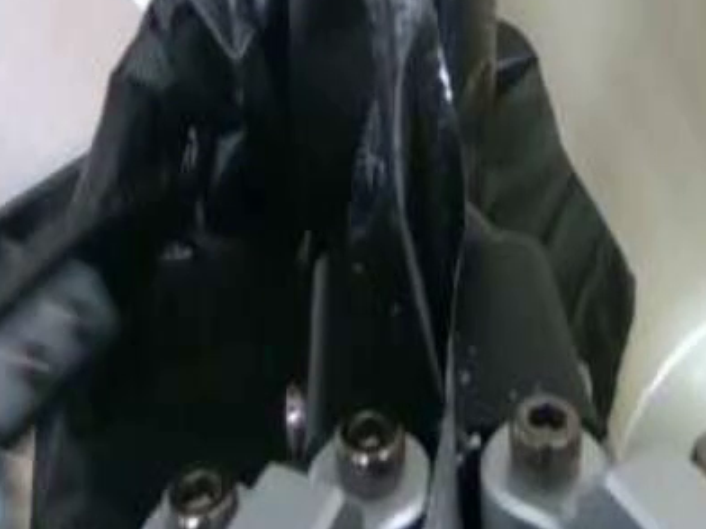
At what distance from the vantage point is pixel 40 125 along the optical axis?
0.705 meters

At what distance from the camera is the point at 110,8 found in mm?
611

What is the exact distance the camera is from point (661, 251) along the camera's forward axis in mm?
367

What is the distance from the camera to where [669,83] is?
0.326m

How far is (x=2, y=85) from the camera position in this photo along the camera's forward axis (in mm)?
668

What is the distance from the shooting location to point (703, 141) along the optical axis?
33.7 cm

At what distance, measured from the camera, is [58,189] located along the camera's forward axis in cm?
73.9
